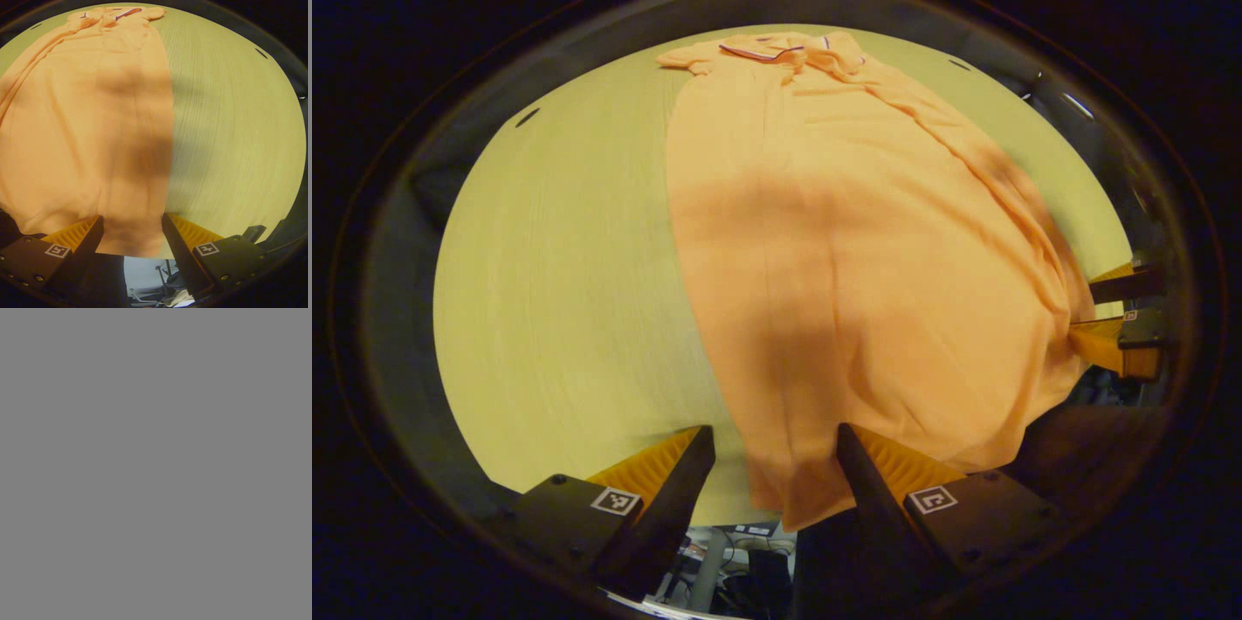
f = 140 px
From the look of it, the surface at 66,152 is 0.118 meters from the camera.
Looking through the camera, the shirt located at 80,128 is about 0.118 meters away.
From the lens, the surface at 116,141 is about 0.124 meters away.
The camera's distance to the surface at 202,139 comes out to 0.137 meters.
